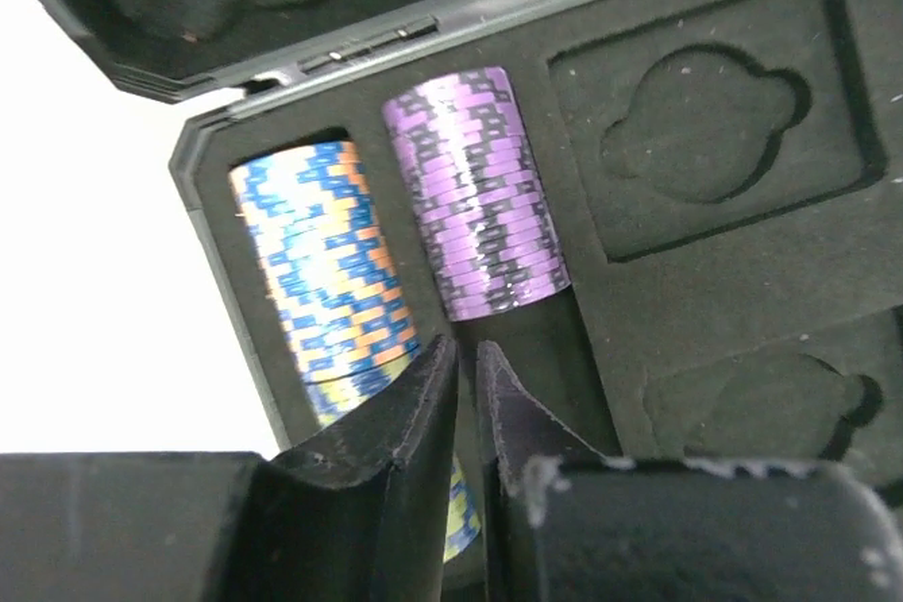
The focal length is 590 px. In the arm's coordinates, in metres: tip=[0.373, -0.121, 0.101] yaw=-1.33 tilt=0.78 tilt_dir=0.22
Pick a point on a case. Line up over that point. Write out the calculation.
Case: at (788, 105)
Spot straight below the gripper: (468, 323)
Error right in the picture ≈ 0.108 m
Error up in the picture ≈ 0.073 m
Picture right, in the arm's axes = (cos(yaw), sin(yaw)) = (cos(-1.33), sin(-1.33)) = (0.238, -0.971)
Picture up, in the arm's axes = (-sin(yaw), cos(yaw)) = (0.971, 0.238)
Move = error right × picture right + error up × picture up = 0.108 × (0.238, -0.971) + 0.073 × (0.971, 0.238) = (0.097, -0.087) m
Target = tip + move = (0.373, -0.121) + (0.097, -0.087) = (0.470, -0.208) m
Length of the move = √(0.097² + (-0.087)²) = 0.130 m
Lined up to begin with (within 0.02 m)? 0.130 ≥ 0.02, so no
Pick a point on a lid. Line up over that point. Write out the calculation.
Lid: at (184, 22)
Spot straight below the gripper: (468, 323)
Error right in the picture ≈ -0.086 m
Error up in the picture ≈ 0.092 m
Picture right, in the arm's axes = (cos(yaw), sin(yaw)) = (cos(-1.33), sin(-1.33)) = (0.238, -0.971)
Picture up, in the arm's axes = (-sin(yaw), cos(yaw)) = (0.971, 0.238)
Move = error right × picture right + error up × picture up = -0.086 × (0.238, -0.971) + 0.092 × (0.971, 0.238) = (0.069, 0.105) m
Target = tip + move = (0.373, -0.121) + (0.069, 0.105) = (0.442, -0.016) m
Length of the move = √(0.069² + 0.105²) = 0.126 m
Lined up to begin with (within 0.02 m)? 0.126 ≥ 0.02, so no
